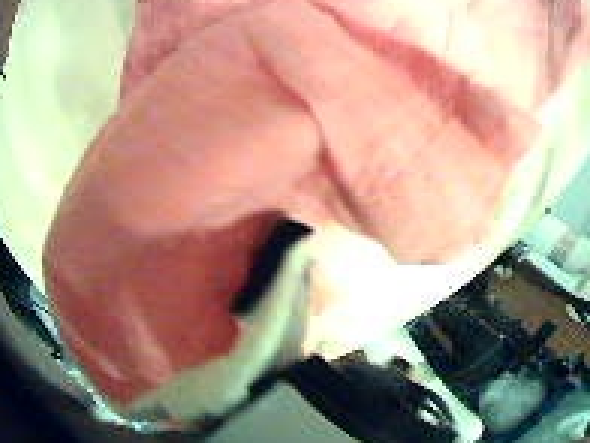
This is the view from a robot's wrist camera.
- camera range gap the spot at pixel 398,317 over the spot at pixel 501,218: 3.6 inches
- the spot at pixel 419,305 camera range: 14.4 inches
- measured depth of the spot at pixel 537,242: 14.5 inches
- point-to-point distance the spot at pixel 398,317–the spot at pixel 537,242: 15.3 inches
